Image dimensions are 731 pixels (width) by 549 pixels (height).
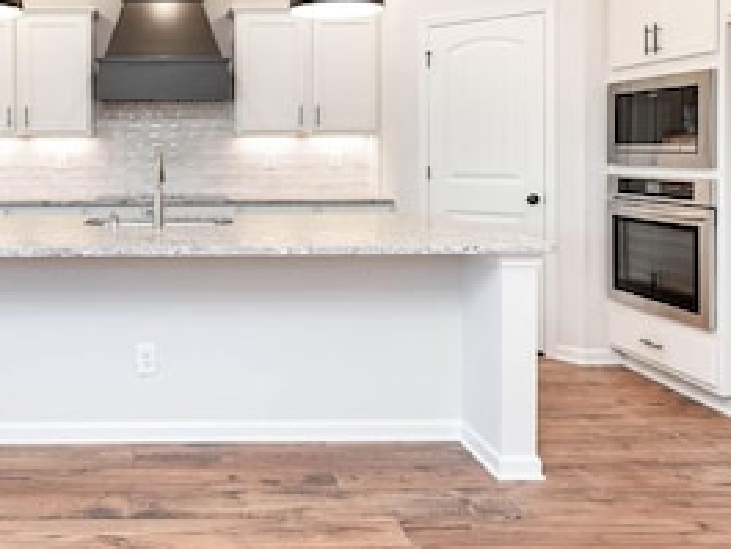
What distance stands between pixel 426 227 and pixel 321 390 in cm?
77

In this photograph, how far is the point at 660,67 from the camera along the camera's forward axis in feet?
13.0

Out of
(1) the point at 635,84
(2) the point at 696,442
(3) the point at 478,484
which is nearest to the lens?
(3) the point at 478,484

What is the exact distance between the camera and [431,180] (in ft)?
16.0

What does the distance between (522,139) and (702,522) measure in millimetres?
2364

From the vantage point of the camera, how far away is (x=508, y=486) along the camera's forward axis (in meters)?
2.88

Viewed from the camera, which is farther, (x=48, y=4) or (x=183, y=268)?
(x=48, y=4)

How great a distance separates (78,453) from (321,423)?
961 mm

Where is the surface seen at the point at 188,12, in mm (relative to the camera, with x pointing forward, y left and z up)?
(4884, 1198, 1794)

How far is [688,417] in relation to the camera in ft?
12.4

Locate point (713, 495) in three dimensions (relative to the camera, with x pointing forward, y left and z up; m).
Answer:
(2.98, -1.09, -0.71)

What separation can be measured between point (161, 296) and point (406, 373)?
102cm

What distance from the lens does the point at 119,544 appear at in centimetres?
220

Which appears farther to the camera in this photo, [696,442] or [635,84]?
[635,84]

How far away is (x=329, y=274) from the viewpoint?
302 centimetres

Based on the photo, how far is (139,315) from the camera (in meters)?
2.88

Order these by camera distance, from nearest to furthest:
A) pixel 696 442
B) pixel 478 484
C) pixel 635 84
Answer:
1. pixel 478 484
2. pixel 696 442
3. pixel 635 84

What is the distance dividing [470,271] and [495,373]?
393mm

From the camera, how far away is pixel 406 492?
9.01 feet

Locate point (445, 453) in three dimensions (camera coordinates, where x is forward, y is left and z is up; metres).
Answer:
(3.11, -0.26, -0.66)

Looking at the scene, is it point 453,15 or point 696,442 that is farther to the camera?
point 453,15

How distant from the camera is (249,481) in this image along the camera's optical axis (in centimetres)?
270

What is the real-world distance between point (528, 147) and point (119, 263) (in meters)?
2.60
